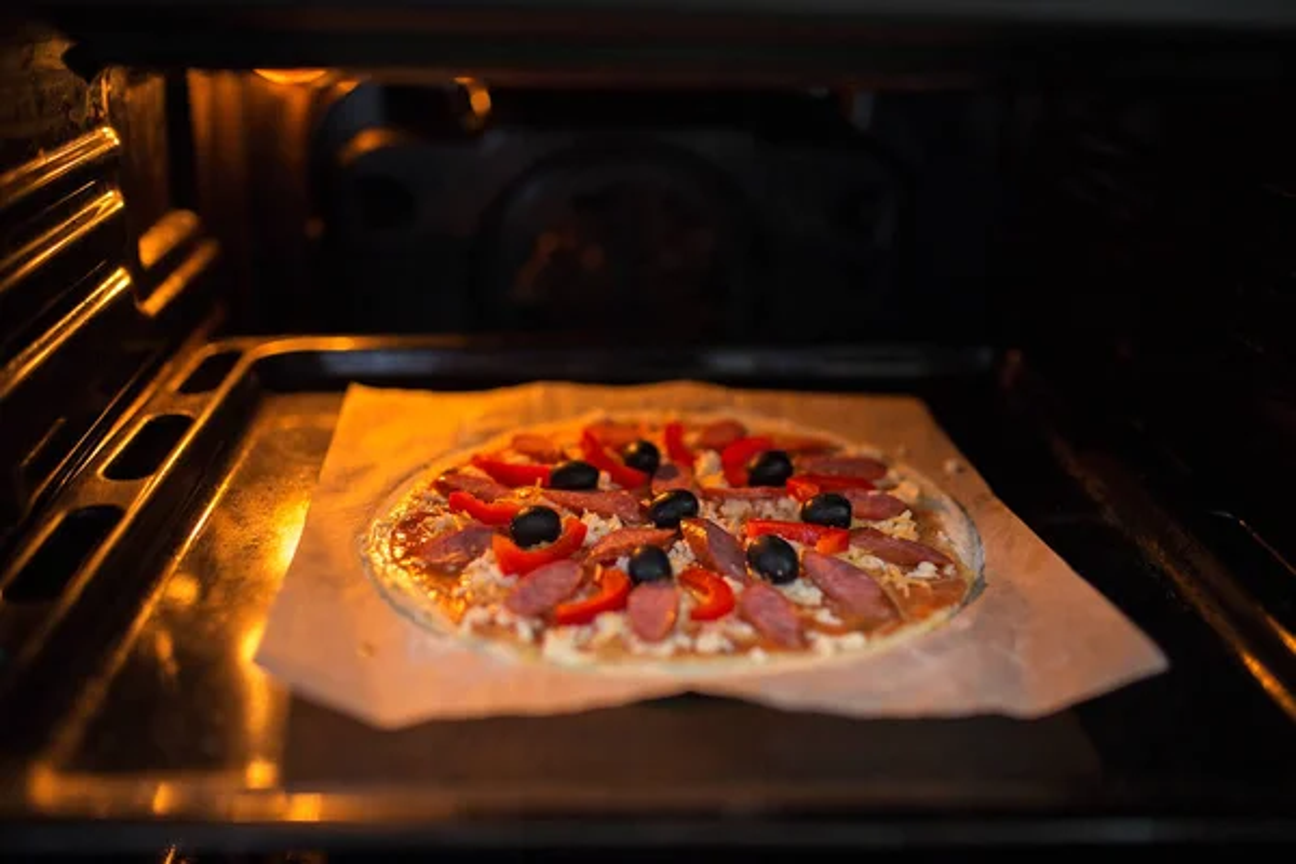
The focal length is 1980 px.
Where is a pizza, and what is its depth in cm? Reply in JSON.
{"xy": [675, 543], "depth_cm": 90.9}
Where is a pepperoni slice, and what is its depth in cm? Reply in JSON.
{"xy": [849, 588], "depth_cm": 87.0}
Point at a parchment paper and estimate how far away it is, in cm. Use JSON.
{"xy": [446, 681], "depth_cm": 79.1}
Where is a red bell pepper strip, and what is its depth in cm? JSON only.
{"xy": [802, 534], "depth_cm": 91.9}
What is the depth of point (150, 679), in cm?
78.3
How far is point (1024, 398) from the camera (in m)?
1.06
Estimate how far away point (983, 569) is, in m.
0.90
